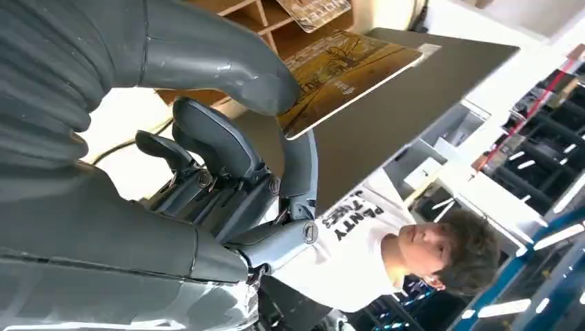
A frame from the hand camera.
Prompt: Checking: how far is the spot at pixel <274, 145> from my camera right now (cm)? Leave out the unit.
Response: 39.9

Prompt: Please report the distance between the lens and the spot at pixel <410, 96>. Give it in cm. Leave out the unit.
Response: 38.7

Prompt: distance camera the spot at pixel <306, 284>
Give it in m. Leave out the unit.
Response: 0.802

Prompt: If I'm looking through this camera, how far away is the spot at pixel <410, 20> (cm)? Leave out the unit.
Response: 65.4

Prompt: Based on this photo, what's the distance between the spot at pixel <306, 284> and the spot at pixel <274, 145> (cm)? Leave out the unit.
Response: 53.4

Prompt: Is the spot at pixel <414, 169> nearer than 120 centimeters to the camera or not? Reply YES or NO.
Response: NO

